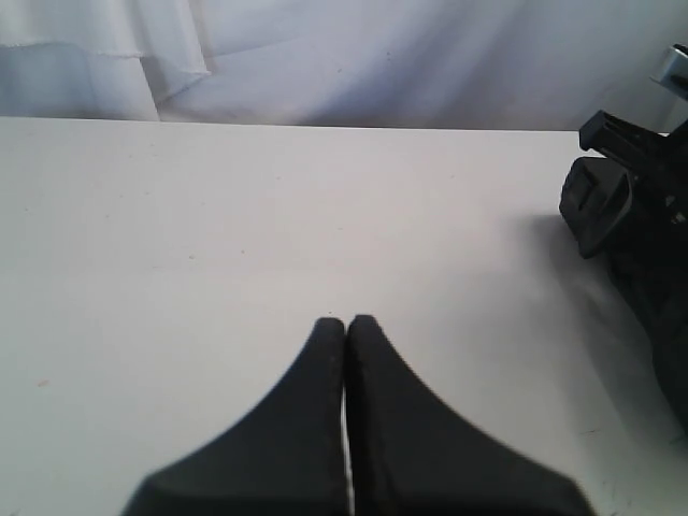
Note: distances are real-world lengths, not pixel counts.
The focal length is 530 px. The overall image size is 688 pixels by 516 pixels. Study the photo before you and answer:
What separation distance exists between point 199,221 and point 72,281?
11.9 centimetres

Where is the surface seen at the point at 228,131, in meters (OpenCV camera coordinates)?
(-0.146, -0.132, 0.680)

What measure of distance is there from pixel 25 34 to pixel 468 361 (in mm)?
732

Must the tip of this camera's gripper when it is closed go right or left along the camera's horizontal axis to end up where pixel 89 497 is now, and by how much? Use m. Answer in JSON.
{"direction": "left", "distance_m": 0.133}

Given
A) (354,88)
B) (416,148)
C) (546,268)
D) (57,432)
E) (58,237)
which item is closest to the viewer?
(57,432)

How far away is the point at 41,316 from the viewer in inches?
15.45

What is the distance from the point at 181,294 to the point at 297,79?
0.490 m

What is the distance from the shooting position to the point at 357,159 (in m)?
0.612

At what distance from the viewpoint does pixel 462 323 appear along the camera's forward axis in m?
0.384

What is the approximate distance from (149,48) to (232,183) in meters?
0.352

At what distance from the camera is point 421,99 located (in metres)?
0.825

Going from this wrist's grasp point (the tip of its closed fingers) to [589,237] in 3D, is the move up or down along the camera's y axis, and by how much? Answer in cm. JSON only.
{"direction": "up", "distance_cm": 3.0}

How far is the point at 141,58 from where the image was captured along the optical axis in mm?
778

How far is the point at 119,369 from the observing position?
0.350 meters

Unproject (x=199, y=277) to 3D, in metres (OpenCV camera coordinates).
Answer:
(-0.116, 0.035, 0.429)

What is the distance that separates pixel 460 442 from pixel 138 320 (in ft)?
1.186

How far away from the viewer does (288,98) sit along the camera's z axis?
826 millimetres

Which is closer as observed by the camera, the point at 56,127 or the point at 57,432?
the point at 57,432

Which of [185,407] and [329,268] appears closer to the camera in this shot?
[185,407]

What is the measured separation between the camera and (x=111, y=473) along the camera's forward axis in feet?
0.946

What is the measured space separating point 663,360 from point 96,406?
343 millimetres

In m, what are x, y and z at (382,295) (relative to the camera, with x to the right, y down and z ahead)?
(0.031, 0.047, 0.409)

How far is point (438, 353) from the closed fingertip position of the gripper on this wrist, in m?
0.252

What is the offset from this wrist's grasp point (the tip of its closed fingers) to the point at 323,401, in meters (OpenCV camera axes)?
(-0.005, -0.007, -0.040)

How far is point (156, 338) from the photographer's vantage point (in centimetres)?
37.3

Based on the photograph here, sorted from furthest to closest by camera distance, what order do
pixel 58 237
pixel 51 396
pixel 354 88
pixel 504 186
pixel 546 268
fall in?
pixel 354 88 → pixel 504 186 → pixel 58 237 → pixel 546 268 → pixel 51 396

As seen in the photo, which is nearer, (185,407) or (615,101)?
(185,407)
